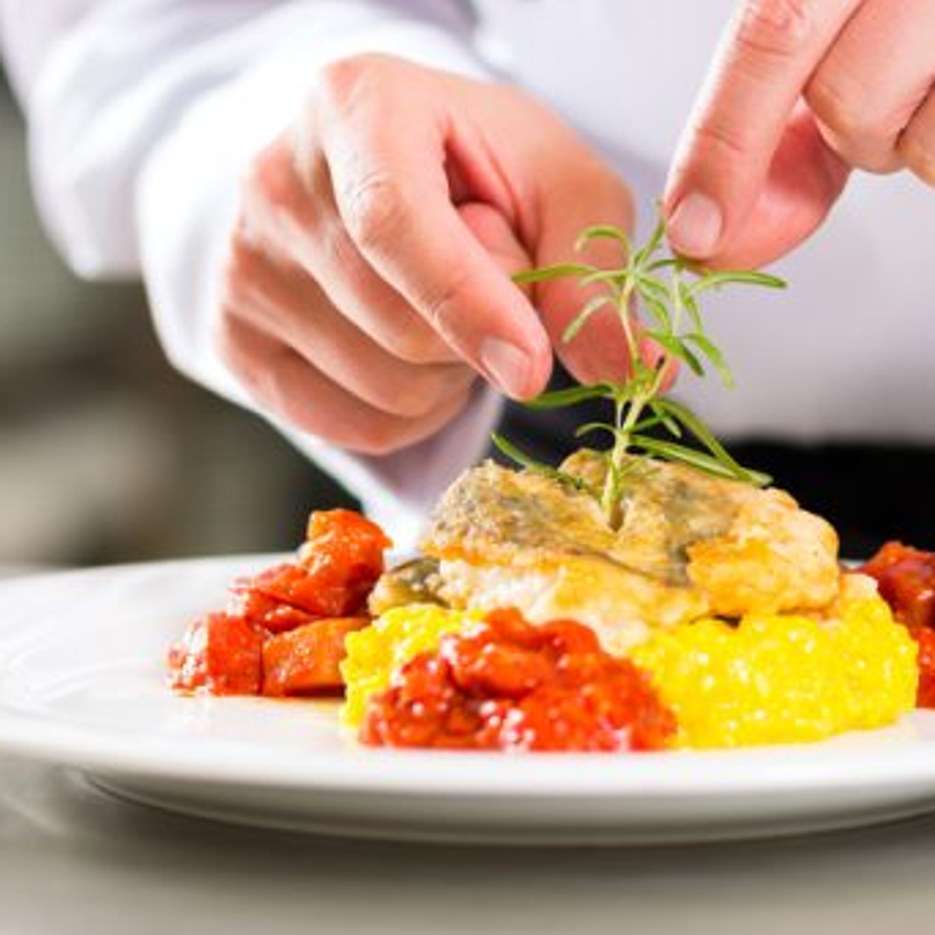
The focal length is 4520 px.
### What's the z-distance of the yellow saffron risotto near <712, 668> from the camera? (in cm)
approx. 86.8 cm

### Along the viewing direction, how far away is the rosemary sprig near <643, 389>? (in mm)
approx. 933 mm

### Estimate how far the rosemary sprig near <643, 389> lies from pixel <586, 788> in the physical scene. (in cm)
approx. 15.5 cm

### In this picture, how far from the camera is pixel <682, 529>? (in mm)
approx. 904 mm

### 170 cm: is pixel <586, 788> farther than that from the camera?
no

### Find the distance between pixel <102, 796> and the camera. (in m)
approx. 0.879 m

